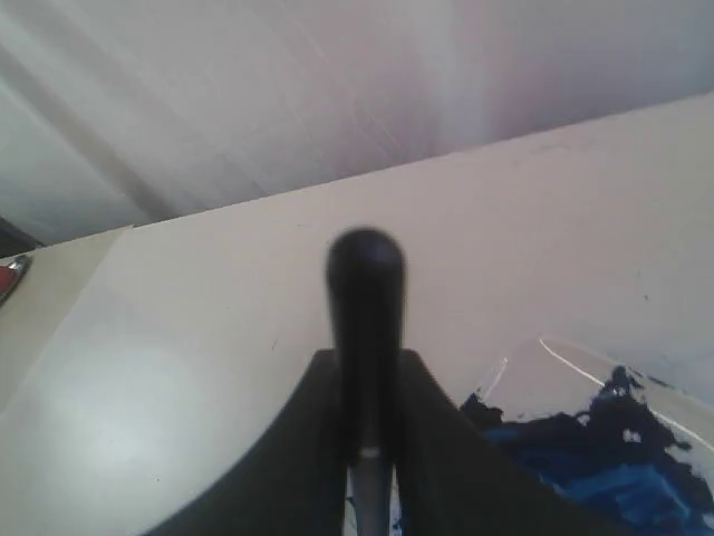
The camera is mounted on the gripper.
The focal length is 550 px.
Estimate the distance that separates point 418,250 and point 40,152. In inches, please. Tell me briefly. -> Point 40,152 lies at a distance from point 418,250 of about 50.4 in.
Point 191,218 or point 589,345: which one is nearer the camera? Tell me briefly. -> Of point 191,218 and point 589,345, the lower depth value goes to point 589,345.
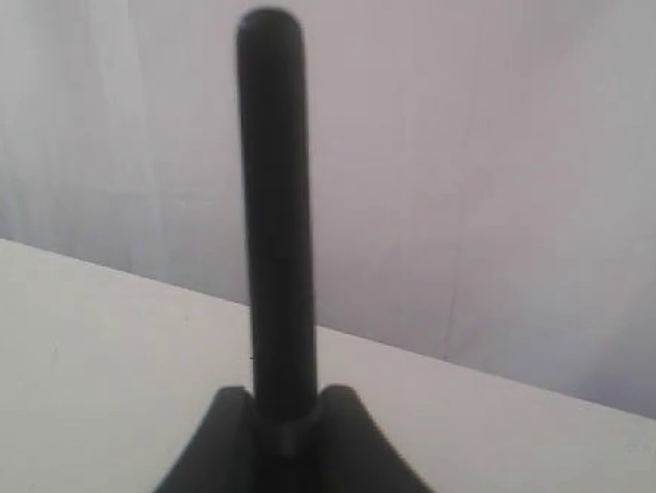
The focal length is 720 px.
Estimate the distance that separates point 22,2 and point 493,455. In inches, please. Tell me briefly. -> Point 493,455 lies at a distance from point 22,2 of about 30.0 in.
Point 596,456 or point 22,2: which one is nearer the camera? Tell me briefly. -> Of point 596,456 and point 22,2, the lower depth value goes to point 596,456.
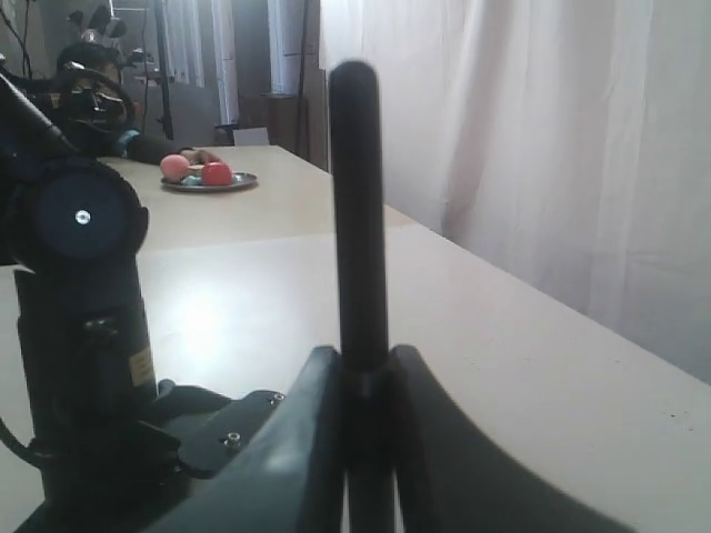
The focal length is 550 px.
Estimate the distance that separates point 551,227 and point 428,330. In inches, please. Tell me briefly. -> Point 428,330 lies at a distance from point 551,227 of about 15.4 in.
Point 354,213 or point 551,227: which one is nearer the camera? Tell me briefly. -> Of point 354,213 and point 551,227, the lower depth value goes to point 354,213.
